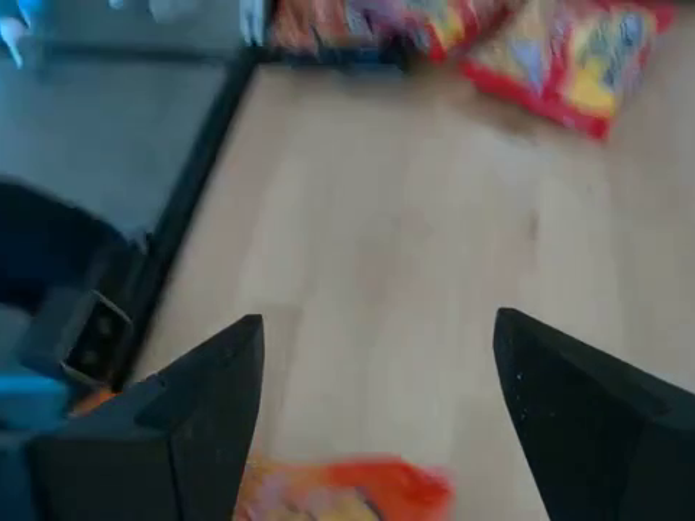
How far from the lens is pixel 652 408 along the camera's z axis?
0.214 ft

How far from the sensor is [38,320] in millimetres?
229

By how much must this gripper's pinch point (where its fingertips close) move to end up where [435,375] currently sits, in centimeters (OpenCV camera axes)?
(4.2, 4.5, 15.3)

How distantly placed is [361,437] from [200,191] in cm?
20.4

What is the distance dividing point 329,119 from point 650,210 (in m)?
0.232

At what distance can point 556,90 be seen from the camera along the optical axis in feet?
1.117

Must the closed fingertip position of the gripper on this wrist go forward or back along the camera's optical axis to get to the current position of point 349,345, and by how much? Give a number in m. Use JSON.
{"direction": "forward", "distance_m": 0.164}

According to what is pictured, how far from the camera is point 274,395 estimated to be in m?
0.260

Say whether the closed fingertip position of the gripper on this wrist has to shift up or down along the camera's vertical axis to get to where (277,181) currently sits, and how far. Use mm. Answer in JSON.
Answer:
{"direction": "up", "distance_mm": 76}

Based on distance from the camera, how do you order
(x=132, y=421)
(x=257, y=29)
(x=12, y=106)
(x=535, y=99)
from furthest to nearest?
1. (x=12, y=106)
2. (x=257, y=29)
3. (x=535, y=99)
4. (x=132, y=421)

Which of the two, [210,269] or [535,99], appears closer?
[210,269]

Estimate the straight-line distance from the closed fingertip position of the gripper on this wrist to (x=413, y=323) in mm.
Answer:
173

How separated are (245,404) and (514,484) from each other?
0.637 ft

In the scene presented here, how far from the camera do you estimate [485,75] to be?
0.363 meters

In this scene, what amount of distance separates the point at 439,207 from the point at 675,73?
229 mm

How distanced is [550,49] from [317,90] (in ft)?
0.594

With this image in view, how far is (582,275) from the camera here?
11.39 inches

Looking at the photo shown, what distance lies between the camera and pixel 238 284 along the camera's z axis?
0.976 ft

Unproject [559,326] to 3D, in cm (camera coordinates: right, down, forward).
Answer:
(12.1, 3.8, 27.3)

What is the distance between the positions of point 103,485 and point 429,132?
34.4cm

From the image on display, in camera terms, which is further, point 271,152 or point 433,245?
point 271,152

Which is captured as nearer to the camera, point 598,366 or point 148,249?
point 598,366

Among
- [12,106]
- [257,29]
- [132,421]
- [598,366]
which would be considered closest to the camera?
[132,421]

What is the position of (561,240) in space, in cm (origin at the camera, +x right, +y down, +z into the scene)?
(13.5, -1.2, 30.2)

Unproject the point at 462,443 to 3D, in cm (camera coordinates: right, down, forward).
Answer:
(5.9, 9.4, 24.3)

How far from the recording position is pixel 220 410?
7.5 cm

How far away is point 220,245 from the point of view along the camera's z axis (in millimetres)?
314
